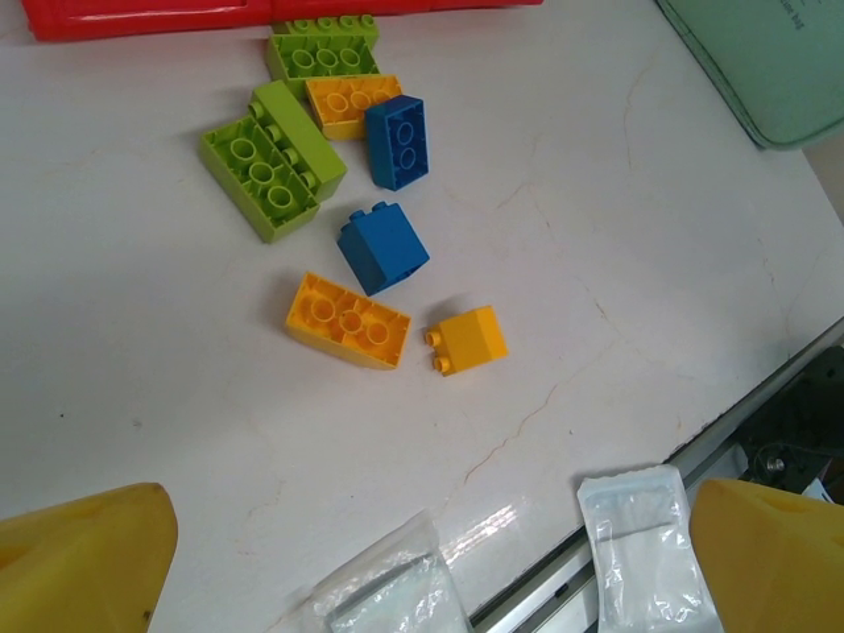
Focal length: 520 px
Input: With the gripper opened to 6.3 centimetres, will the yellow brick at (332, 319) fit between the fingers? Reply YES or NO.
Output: YES
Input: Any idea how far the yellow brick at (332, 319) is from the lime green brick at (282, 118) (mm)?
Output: ~113 millimetres
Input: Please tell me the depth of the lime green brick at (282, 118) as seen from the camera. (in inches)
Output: ~11.0 inches
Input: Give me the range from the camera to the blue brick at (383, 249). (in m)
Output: ~0.284 metres
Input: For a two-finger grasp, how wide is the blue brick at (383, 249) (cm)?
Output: ~4.2 centimetres
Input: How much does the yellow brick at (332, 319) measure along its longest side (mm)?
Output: ~63 millimetres
